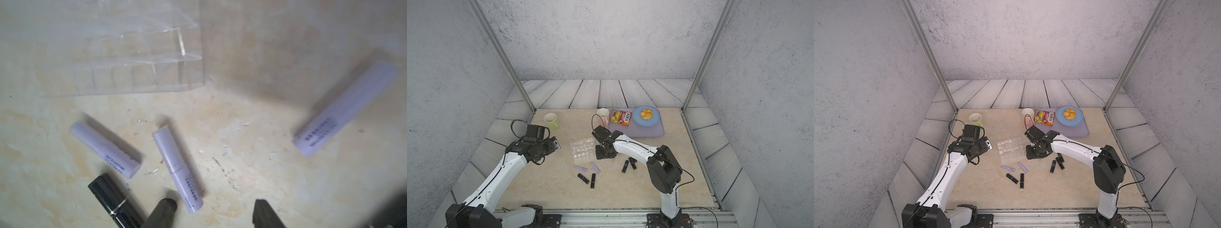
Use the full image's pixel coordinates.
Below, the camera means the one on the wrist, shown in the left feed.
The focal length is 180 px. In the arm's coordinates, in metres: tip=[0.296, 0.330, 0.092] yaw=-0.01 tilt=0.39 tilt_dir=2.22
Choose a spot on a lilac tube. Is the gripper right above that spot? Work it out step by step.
Lilac tube: at (178, 170)
Spot straight below the gripper: (232, 145)
Offset right in the picture ≈ -0.049 m
Offset up in the picture ≈ -0.024 m
Picture right, in the arm's axes = (cos(yaw), sin(yaw)) = (cos(-0.01), sin(-0.01)) = (1.000, -0.010)
Picture up, in the arm's axes = (-sin(yaw), cos(yaw)) = (0.010, 1.000)
Move = offset right × picture right + offset up × picture up = -0.049 × (1.000, -0.010) + (-0.024) × (0.010, 1.000) = (-0.049, -0.024) m
New position = tip + move = (0.296, 0.330) + (-0.049, -0.024) = (0.247, 0.306) m
Length of the move = √((-0.049)² + (-0.024)²) = 0.055 m
Lined up (within 0.02 m)? 0.055 ≥ 0.02, so no
